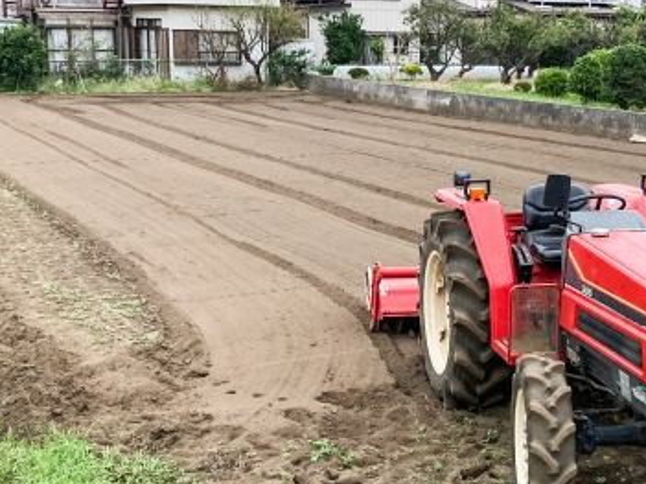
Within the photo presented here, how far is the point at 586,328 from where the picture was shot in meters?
4.96

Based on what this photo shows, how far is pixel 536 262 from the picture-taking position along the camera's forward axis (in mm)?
5769

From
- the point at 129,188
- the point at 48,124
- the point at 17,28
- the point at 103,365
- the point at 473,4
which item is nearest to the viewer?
the point at 103,365

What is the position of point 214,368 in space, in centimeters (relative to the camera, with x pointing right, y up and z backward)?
(-74, -88, -733)

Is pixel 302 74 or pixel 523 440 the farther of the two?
pixel 302 74

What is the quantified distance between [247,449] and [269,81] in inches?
1160

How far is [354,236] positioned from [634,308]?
7228 mm

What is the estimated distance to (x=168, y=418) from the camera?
6383 millimetres

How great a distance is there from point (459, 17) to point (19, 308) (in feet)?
91.4

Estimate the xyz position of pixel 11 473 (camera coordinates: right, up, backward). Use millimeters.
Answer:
(-1584, -1189, -5540)

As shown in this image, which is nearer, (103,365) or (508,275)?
(508,275)

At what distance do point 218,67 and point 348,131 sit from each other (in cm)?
1554

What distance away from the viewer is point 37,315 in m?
8.65

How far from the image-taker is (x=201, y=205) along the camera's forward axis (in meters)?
13.6

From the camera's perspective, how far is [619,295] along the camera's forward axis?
4.59m

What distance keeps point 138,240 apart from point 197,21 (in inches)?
1067

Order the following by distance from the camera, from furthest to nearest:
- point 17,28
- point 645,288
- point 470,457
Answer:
1. point 17,28
2. point 470,457
3. point 645,288

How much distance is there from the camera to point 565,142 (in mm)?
20006

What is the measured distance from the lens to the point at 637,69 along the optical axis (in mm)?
21855

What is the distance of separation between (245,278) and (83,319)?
1.72 m

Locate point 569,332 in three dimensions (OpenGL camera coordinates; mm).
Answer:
(1234, -452, -5173)

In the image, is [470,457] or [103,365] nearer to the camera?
[470,457]

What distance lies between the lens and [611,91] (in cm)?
2231
